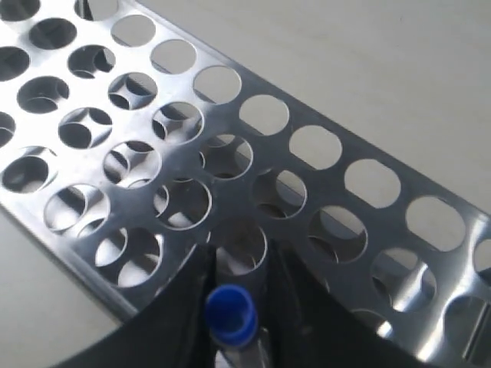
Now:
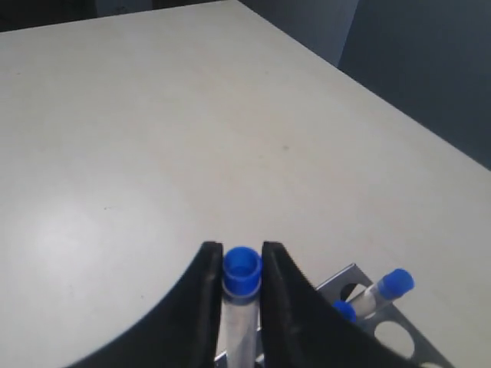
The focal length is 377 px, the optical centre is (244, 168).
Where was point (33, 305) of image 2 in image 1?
out of view
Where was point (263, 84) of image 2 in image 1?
out of view
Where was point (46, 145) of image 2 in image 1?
out of view
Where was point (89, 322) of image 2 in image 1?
out of view
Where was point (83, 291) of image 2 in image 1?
out of view
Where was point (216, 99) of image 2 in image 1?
out of view
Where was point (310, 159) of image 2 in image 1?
out of view
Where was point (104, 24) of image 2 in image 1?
out of view
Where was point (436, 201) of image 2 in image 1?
out of view
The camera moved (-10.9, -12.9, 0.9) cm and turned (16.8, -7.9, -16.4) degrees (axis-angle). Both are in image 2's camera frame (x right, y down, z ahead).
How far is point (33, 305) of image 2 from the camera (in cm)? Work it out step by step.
In image 1: out of view, so can't triangulate
Depth ≈ 27.9 cm
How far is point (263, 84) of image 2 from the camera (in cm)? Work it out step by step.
In image 1: out of view, so can't triangulate
Depth ≈ 54.1 cm
